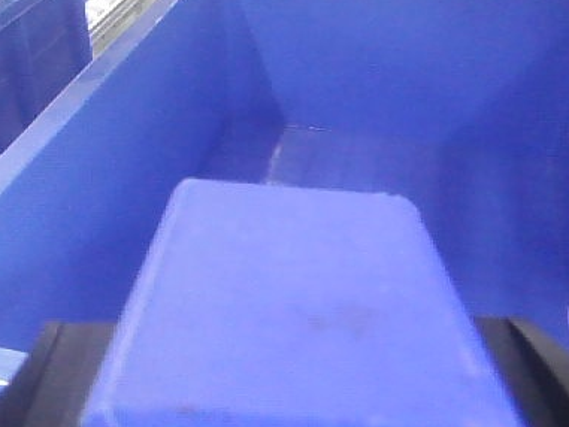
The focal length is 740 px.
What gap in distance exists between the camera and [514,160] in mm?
678

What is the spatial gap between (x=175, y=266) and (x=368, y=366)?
0.028 m

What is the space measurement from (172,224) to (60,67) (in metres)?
0.604

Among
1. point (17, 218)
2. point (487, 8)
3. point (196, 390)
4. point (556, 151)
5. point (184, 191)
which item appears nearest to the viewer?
point (196, 390)

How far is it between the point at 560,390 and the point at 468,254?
504 millimetres

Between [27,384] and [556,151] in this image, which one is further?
[556,151]

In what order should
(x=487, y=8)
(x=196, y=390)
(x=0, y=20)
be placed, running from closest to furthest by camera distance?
(x=196, y=390) < (x=0, y=20) < (x=487, y=8)

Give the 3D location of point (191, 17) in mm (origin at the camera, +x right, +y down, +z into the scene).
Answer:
(-74, -157, 582)

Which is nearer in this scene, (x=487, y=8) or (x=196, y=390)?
(x=196, y=390)

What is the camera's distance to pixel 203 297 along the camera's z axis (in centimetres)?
8.4

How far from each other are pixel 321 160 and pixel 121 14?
344mm

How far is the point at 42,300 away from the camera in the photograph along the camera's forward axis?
1.361 ft

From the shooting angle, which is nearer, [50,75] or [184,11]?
[184,11]

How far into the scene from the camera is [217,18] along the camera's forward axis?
25.24 inches

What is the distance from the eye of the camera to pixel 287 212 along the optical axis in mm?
105

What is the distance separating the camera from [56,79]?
65.5 cm

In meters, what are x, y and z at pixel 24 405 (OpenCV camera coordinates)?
(-0.030, 0.022, 0.088)

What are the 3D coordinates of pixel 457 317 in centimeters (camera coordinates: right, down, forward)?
(1.9, 1.2, 8.3)

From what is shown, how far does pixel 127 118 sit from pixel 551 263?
0.339m

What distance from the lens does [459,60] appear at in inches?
25.32

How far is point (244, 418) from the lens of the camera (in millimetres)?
65

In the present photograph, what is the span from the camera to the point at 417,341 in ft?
0.256

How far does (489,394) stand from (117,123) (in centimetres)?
43.2
